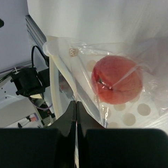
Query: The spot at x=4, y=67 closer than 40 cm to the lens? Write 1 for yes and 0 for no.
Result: 0
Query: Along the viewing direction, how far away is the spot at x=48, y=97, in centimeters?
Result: ~85.6 cm.
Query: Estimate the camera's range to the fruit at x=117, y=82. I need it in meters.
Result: ~0.160 m.
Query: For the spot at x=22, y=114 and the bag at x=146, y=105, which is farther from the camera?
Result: The spot at x=22, y=114.
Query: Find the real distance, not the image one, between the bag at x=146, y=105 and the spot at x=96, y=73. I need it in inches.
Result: ~4.2 in.
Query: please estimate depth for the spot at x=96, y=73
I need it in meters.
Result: ~0.168 m.
